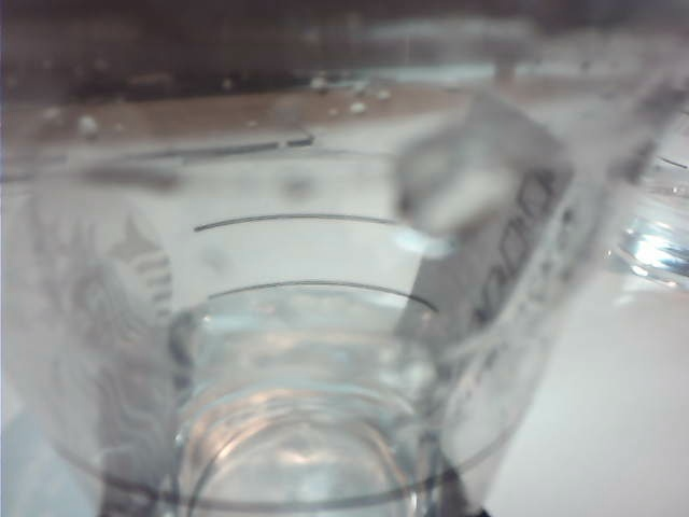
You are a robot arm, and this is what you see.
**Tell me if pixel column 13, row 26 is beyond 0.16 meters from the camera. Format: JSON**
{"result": true}

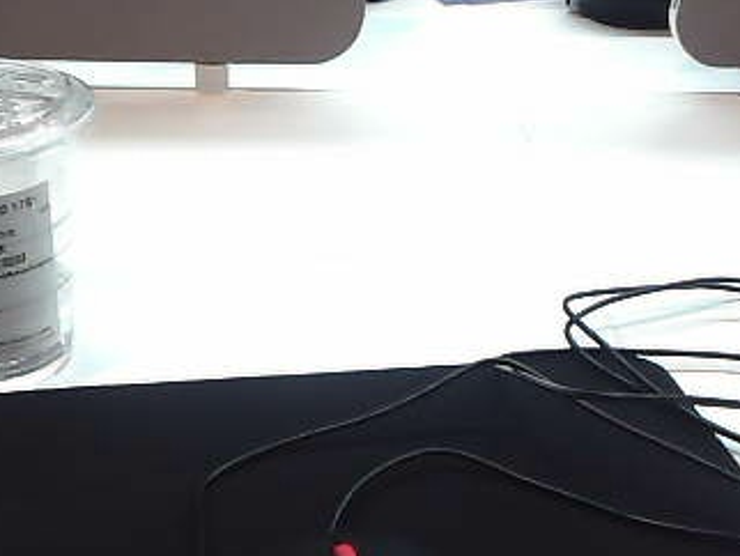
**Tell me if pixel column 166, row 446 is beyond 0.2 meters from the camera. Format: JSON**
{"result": true}

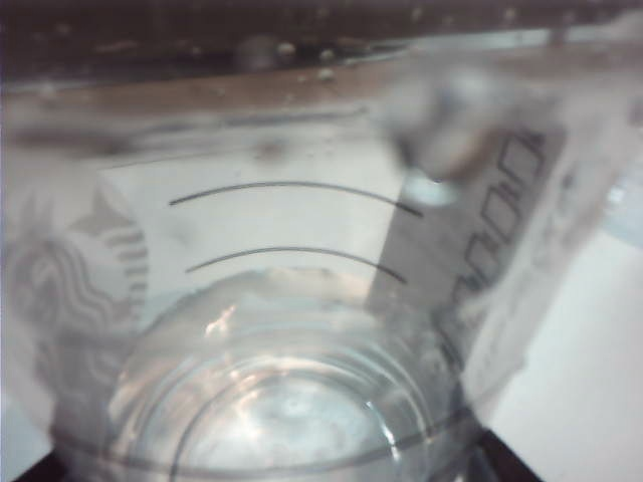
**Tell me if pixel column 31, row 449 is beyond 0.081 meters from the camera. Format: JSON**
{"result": true}

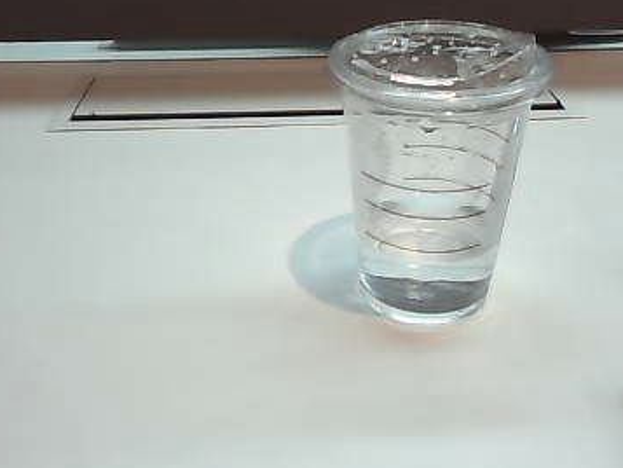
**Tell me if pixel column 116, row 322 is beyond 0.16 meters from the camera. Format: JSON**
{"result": true}

